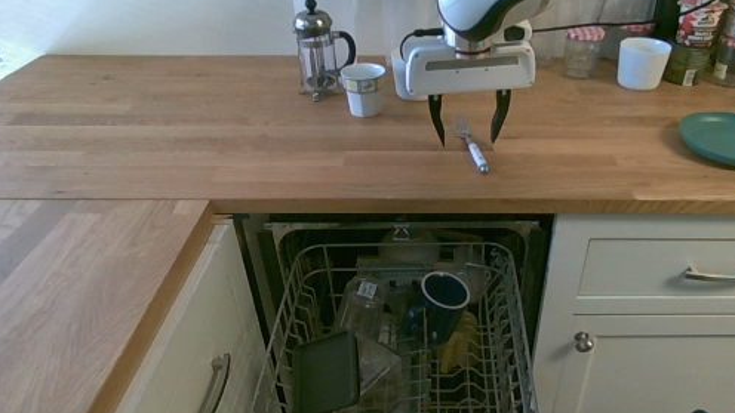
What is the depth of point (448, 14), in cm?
70.9
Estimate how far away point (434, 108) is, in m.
0.936
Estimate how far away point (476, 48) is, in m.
0.845
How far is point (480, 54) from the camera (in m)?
0.867
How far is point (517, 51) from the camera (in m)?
0.872
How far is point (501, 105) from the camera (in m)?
0.943
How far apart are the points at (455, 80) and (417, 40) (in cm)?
8.3
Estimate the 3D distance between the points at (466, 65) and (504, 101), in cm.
9.1
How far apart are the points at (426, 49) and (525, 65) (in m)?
0.154
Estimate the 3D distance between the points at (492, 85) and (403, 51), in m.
0.146
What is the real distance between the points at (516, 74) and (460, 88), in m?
0.088
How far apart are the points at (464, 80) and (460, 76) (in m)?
0.010
